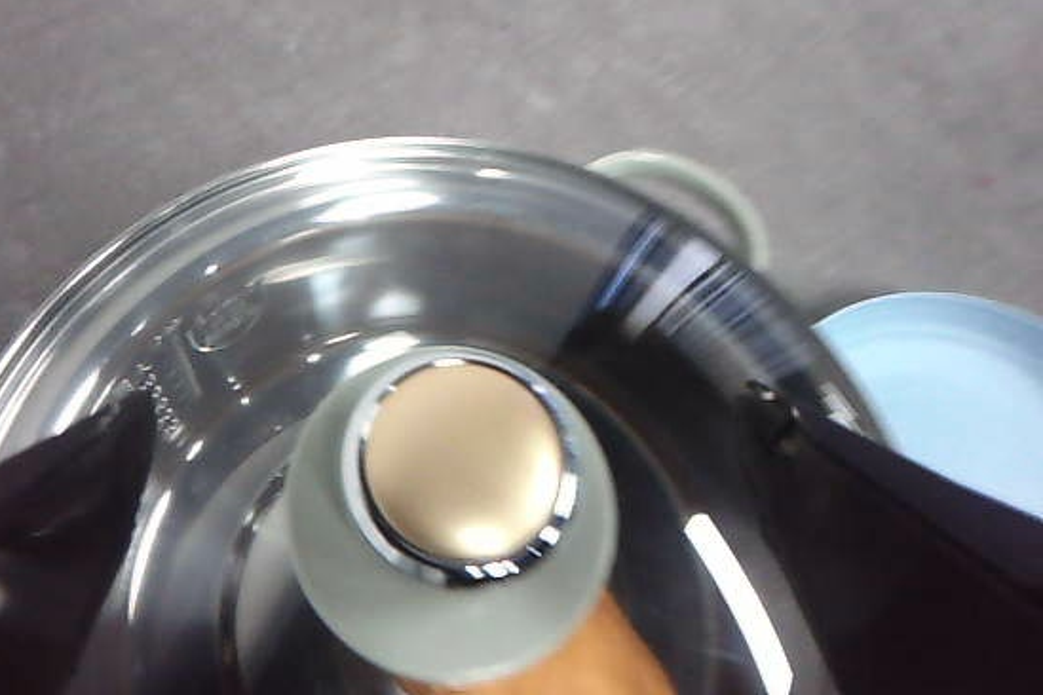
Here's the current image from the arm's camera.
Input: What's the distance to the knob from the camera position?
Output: 16.4 centimetres
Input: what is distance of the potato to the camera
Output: 23.8 centimetres
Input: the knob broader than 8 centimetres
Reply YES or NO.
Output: NO
